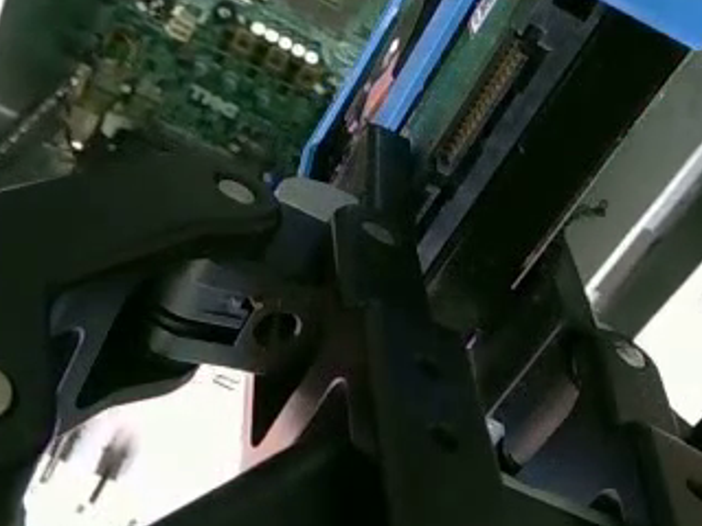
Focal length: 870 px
| which nearer point (453, 132) or point (431, 31) | point (453, 132) |
| less depth (point (95, 446) vs point (415, 90)) | point (415, 90) |
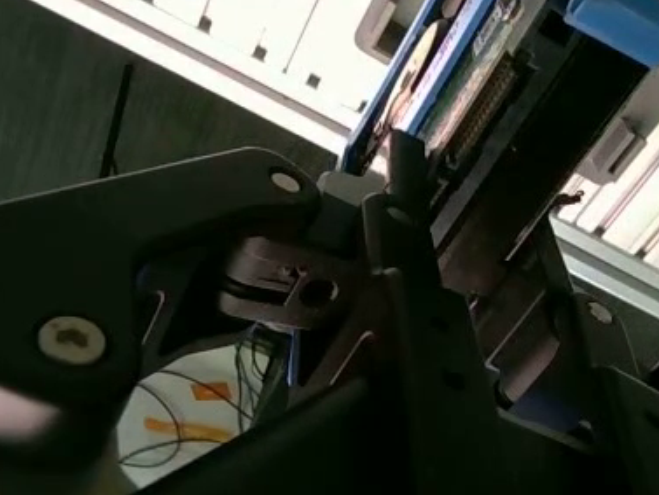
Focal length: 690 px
| which nearer point (259, 156) or point (177, 436) | point (259, 156) |
| less depth (point (263, 154) vs point (602, 147)) | point (263, 154) |
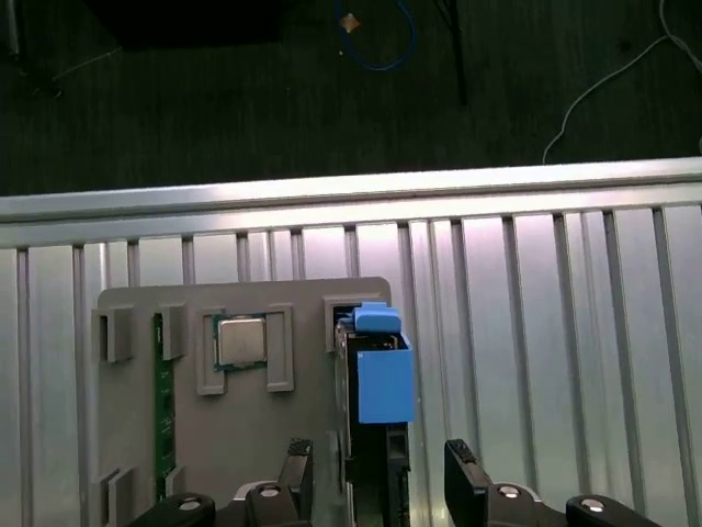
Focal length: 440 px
| which nearer point (674, 357) or point (600, 93) | point (674, 357) |
| less depth (point (335, 59) vs point (694, 167)) | point (694, 167) |
